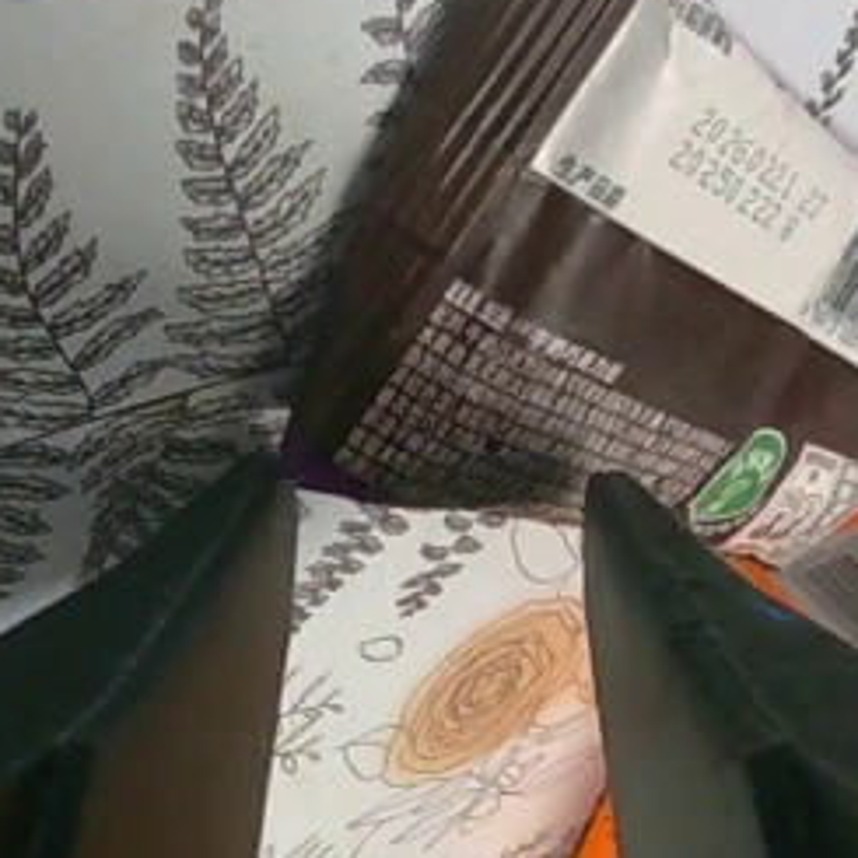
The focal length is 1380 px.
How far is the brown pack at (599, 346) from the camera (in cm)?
14.9
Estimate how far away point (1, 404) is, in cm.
12.2
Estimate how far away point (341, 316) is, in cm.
13.3
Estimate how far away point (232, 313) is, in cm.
13.2
